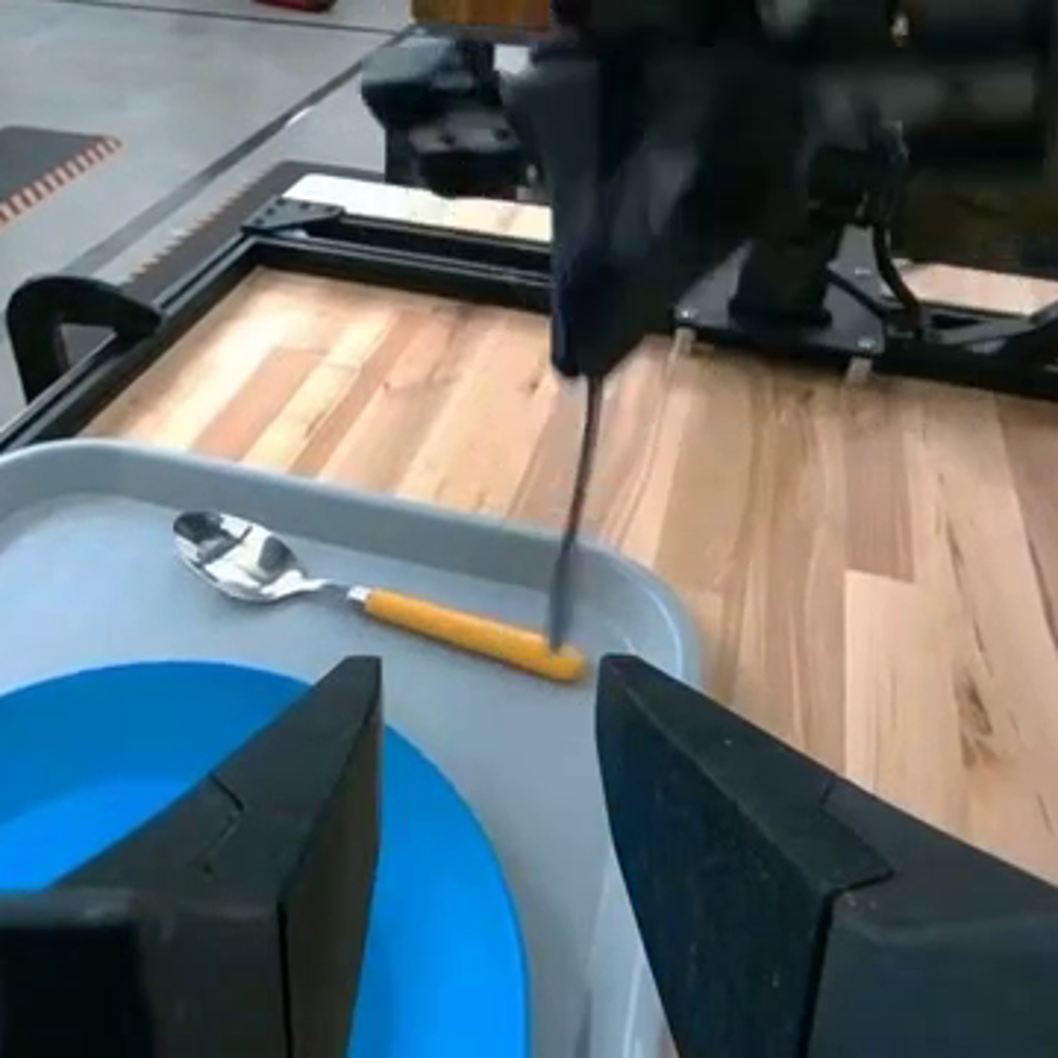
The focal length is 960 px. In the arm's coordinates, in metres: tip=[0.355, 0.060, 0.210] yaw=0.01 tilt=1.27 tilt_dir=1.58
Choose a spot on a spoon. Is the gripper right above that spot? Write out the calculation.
Spoon: pixel (351, 598)
Where the gripper would land: below the picture
Error right in the picture ≈ -0.038 m
Error up in the picture ≈ 0.252 m
Picture right, in the arm's axes = (cos(yaw), sin(yaw)) = (cos(0.01), sin(0.01)) = (1.000, 0.010)
Picture up, in the arm's axes = (-sin(yaw), cos(yaw)) = (-0.010, 1.000)
Move = error right × picture right + error up × picture up = -0.038 × (1.000, 0.010) + 0.252 × (-0.010, 1.000) = (-0.041, 0.252) m
Target = tip + move = (0.355, 0.060) + (-0.041, 0.252) = (0.314, 0.312) m
Length of the move = √((-0.041)² + 0.252²) = 0.255 m
Lined up (within 0.02 m)? 0.255 ≥ 0.02, so no
